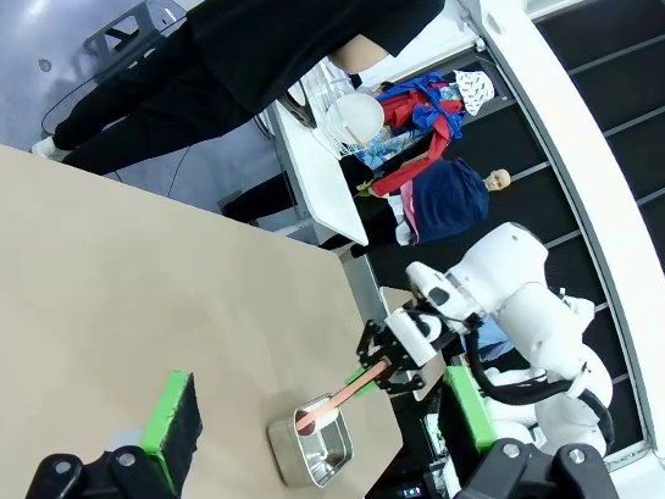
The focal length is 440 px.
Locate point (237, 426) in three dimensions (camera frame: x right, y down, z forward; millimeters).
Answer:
(-128, 240, 559)

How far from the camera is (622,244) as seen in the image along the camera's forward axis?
2565 mm

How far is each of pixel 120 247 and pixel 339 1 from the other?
2.567 feet

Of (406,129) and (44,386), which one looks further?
(406,129)

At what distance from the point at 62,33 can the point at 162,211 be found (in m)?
1.746

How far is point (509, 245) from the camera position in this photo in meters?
0.599

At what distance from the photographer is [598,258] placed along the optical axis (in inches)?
104.76

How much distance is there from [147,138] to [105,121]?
259 mm

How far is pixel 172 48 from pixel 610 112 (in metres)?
2.953

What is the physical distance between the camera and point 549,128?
282.8 cm

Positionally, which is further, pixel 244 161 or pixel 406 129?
pixel 244 161

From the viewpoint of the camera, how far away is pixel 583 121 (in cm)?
274.3

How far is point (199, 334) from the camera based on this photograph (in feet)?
1.879

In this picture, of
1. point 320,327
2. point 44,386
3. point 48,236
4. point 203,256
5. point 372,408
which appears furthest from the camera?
point 372,408

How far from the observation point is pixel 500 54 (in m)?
3.017

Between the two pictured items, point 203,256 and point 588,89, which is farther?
point 588,89

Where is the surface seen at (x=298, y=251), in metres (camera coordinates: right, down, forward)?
(-0.078, 0.006, 1.016)

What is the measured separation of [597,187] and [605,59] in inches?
40.94

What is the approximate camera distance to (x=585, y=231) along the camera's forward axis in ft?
8.961

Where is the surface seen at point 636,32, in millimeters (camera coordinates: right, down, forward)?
(2404, -1706, 2597)

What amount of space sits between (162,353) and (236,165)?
8.370 feet

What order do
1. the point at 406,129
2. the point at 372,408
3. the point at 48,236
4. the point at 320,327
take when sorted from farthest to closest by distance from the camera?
the point at 406,129, the point at 372,408, the point at 320,327, the point at 48,236

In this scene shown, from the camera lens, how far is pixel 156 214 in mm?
587
